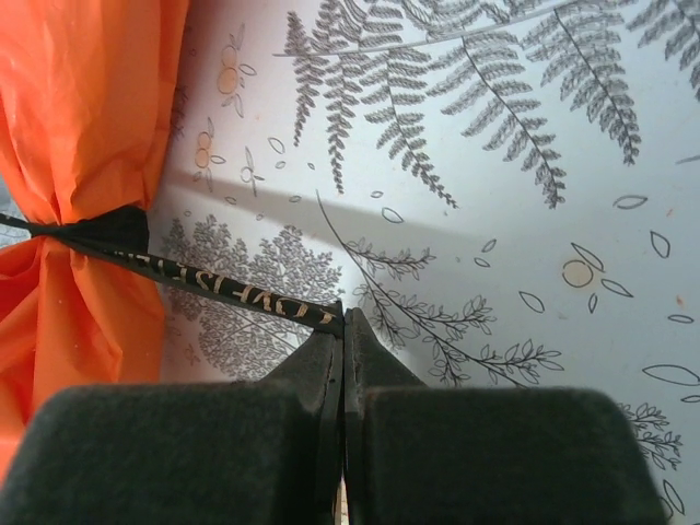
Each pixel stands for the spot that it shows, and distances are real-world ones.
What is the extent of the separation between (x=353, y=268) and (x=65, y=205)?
12.2 cm

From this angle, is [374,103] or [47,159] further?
[47,159]

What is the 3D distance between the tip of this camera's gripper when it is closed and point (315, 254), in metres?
0.03

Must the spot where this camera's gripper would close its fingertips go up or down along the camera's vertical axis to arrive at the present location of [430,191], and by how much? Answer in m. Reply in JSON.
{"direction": "up", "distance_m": 0.041}

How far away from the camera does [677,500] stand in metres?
0.11

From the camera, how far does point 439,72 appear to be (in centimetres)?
13.0

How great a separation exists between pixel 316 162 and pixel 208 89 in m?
0.07

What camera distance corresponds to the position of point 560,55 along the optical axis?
0.11m

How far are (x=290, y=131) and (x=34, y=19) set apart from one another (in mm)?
96

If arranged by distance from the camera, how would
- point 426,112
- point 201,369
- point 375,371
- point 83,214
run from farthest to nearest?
point 201,369 > point 83,214 > point 426,112 > point 375,371

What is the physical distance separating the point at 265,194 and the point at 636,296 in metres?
0.13

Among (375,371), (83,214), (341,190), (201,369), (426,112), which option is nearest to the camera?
(375,371)

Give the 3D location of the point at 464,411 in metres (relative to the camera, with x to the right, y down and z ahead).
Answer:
(0.009, 0.012, 0.033)

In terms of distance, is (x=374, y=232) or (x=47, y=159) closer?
(x=374, y=232)

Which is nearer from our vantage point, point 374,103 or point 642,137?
point 642,137

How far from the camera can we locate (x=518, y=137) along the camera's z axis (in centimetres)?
11.9

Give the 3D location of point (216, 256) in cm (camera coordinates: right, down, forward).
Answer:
(-6.3, -0.2, 20.0)

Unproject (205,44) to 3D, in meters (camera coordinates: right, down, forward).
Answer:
(-0.065, -0.096, 0.190)

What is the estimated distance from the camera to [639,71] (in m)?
0.10

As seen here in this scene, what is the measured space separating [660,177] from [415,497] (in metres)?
0.11

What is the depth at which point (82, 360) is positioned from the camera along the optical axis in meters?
0.17

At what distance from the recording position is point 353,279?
0.512 feet

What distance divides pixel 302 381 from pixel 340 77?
11.1 cm

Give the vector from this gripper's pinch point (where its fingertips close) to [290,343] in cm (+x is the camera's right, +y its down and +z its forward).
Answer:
(-2.4, 1.5, 2.8)

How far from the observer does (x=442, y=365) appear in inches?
5.48

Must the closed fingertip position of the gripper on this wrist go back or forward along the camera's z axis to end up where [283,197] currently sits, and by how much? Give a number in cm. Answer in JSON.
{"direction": "forward", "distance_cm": 2.2}

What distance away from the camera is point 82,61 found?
5.98 inches
